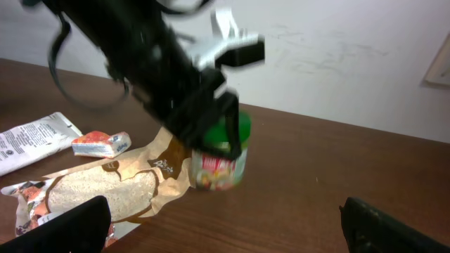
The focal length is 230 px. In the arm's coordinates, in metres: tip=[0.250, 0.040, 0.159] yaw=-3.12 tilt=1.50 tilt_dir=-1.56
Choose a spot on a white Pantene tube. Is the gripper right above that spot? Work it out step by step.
White Pantene tube: pixel (36, 139)
Going straight down, the gripper lands: below the image
Gap right in the image ≈ -0.271 m
Gap up in the image ≈ 0.225 m
Image right, in the arm's axes = (cos(yaw), sin(yaw)) = (cos(-3.12), sin(-3.12)) = (-1.000, -0.022)
Image up, in the arm's axes = (-sin(yaw), cos(yaw)) = (0.022, -1.000)
Move = gap right × image right + gap up × image up = -0.271 × (-1.000, -0.022) + 0.225 × (0.022, -1.000) = (0.276, -0.219) m
Target = tip + move = (0.250, 0.040) + (0.276, -0.219) = (0.526, -0.179) m
Distance to move = √(0.276² + (-0.219)²) = 0.352 m
Lined up (within 0.02 m)? 0.352 ≥ 0.02, so no
